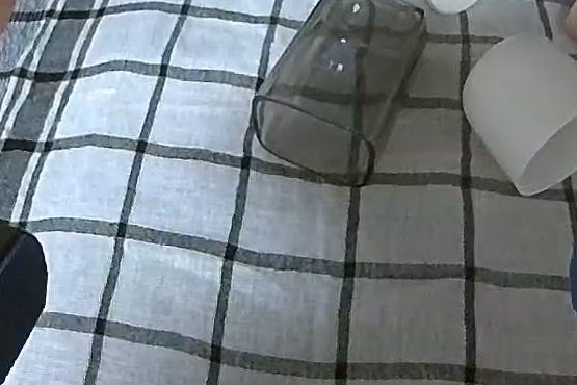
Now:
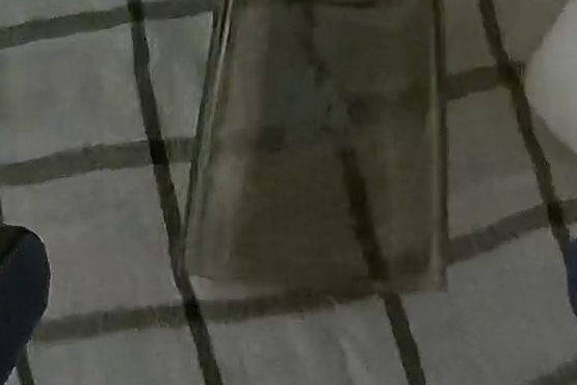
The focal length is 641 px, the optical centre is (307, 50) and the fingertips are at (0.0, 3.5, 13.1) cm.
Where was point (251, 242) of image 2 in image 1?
[289, 139]
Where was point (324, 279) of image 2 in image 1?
[321, 169]
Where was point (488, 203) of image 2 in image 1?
[425, 163]
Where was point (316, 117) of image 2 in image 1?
[345, 92]
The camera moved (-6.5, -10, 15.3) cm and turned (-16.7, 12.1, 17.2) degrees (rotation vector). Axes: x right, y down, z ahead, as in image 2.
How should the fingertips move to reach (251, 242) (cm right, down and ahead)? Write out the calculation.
Same point in image 1: (289, 139)
Lens distortion: small
With the camera's turn undone = (289, 139) rotated by (16.7, -12.1, -17.2) degrees = (151, -25)
Shift in y = -25 - 242 = -267 px
Pixels from centre = -25 - 50 = -75 px
Depth = (focal length * move down - pixels from centre * move ahead) / shift = (641 * (-10) - (-75) * 15.3) / (-267) = (-6410 - (-1147.5)) / (-267) = -5262.5 / (-267) = 19.7 cm
Right of the camera ≈ -1.8 cm
Down from the camera ≈ 6.1 cm
Offset = (right, down, depth) - fingertips = (-1.8, 6.1, 19.7) - (0.0, 3.5, 13.1) = (-1.8, 2.6, 6.6) cm
Between the fingers? no
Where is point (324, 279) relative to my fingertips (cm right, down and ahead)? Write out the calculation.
Same point in image 1: (321, 169)
Lens distortion: small
With the camera's turn undone = (321, 169) rotated by (16.7, -12.1, -17.2) degrees = (193, -6)
Shift in y = -6 - 279 = -285 px
Pixels from centre = -6 - 50 = -56 px
Depth = (focal length * move down - pixels from centre * move ahead) / shift = (641 * (-10) - (-56) * 15.3) / (-285) = (-6410 - (-856.8)) / (-285) = -5553.2 / (-285) = 19.5 cm
Right of the camera ≈ 0.6 cm
Down from the camera ≈ 7.3 cm
Offset = (right, down, depth) - fingertips = (0.6, 7.3, 19.5) - (0.0, 3.5, 13.1) = (0.6, 3.8, 6.4) cm
Between the fingers? no
